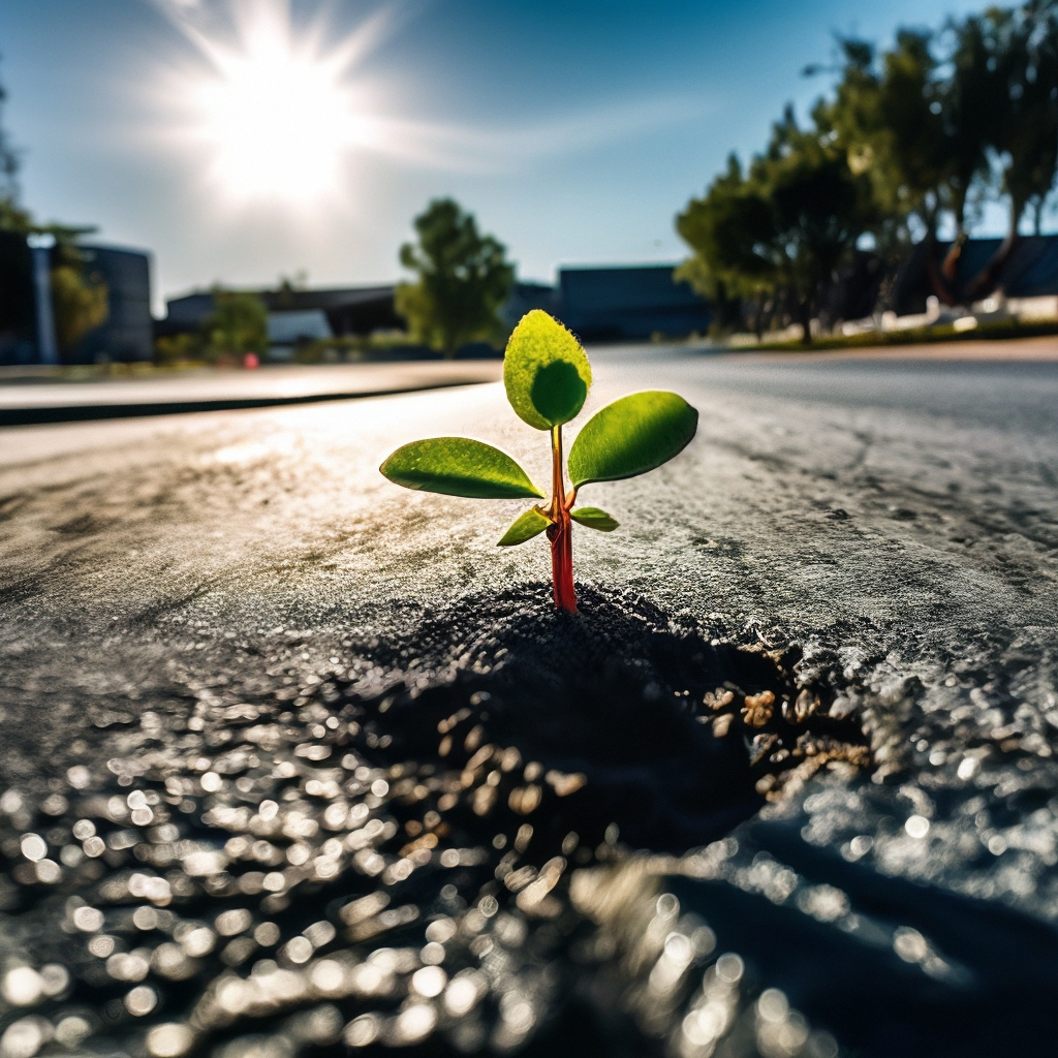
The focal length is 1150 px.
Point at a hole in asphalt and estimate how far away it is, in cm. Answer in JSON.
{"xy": [598, 720], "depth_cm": 22.5}
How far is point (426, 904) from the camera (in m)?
0.177
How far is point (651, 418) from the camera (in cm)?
24.3
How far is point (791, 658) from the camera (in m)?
0.245
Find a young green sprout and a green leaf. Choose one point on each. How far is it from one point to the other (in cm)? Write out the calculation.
Young green sprout: pixel (550, 407), depth ~ 24.6 cm
Green leaf: pixel (459, 469), depth ~ 24.9 cm
Difference in the image plane ~ 2.3 cm
Depth difference = 24.9 - 24.6 = 0.3 cm
Straight-line distance = sqrt(difference in the image plane**2 + depth difference**2) = sqrt(2.3**2 + 0.3**2) = 2.3 cm
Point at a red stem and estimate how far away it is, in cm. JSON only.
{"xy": [562, 532], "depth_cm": 25.1}
